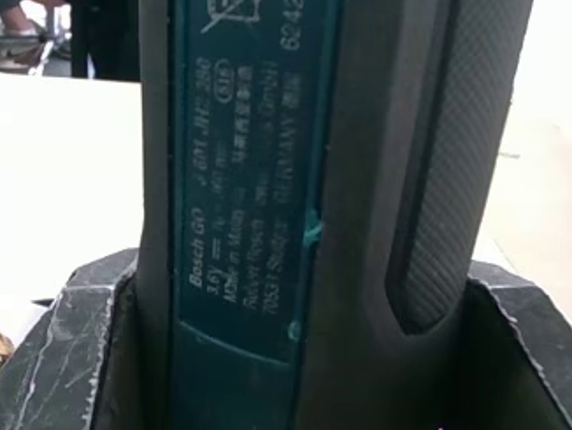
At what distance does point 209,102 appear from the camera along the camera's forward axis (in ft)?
0.195

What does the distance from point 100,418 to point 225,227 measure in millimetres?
20

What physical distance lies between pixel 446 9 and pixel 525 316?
0.108 feet

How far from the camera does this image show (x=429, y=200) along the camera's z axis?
62 mm

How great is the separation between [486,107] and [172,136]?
0.028 meters

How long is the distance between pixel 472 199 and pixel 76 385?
0.040 m

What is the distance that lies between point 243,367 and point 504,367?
2.6cm

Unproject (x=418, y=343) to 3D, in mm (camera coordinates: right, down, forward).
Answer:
(13, 13, 70)

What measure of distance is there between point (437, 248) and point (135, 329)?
3.3 cm

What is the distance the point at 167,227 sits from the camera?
66 millimetres

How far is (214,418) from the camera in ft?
0.237

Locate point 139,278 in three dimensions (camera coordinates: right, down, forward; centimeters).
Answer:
(-1.5, 0.7, 7.2)

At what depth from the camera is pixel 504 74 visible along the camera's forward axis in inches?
2.42

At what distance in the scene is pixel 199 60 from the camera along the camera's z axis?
0.193ft

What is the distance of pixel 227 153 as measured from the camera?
0.198ft

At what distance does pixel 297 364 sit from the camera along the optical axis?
0.217 feet

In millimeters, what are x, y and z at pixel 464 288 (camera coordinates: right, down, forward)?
(19, 8, 74)

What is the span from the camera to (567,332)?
0.070m
